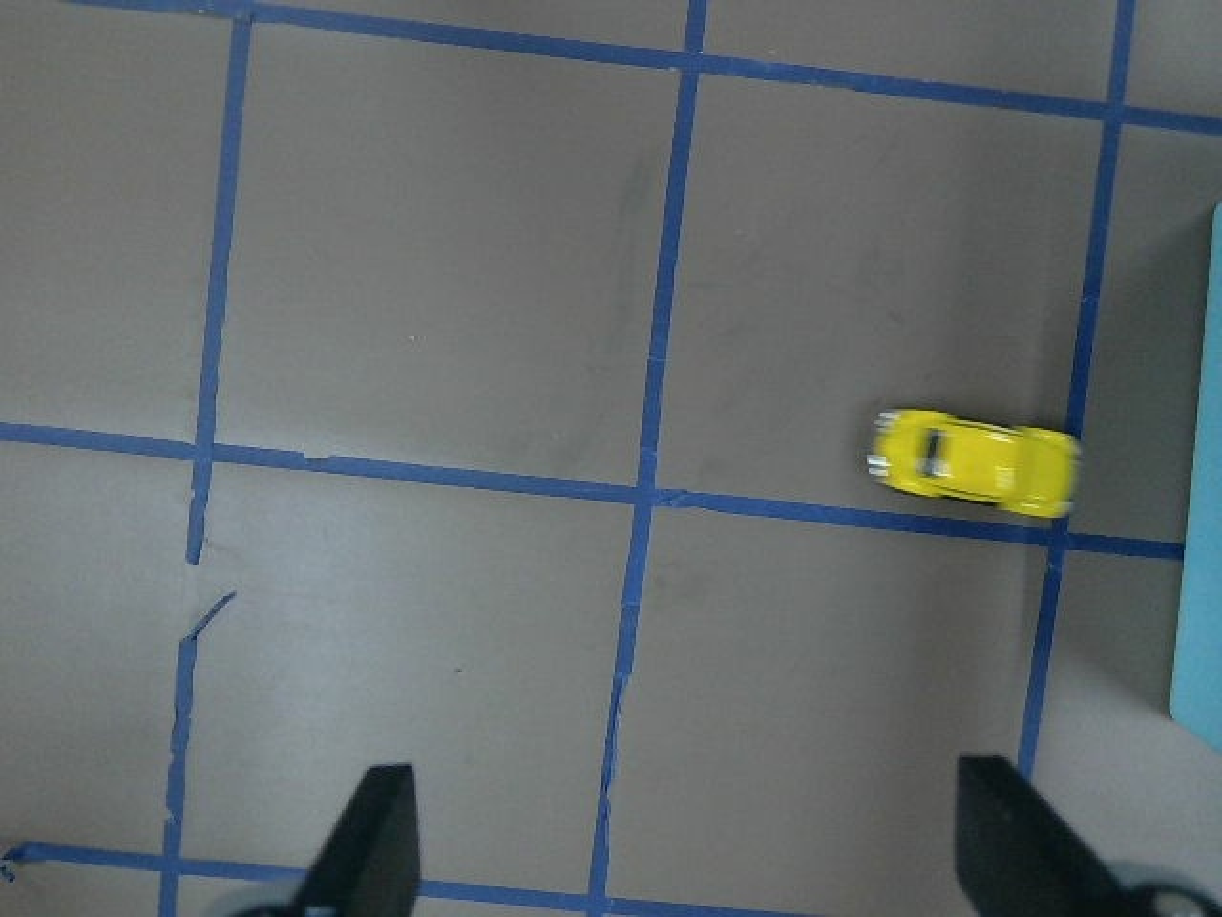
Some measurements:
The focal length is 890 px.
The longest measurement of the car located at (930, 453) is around 0.105 m.
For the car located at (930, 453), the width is 0.042 m.
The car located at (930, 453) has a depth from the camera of 0.486 m.
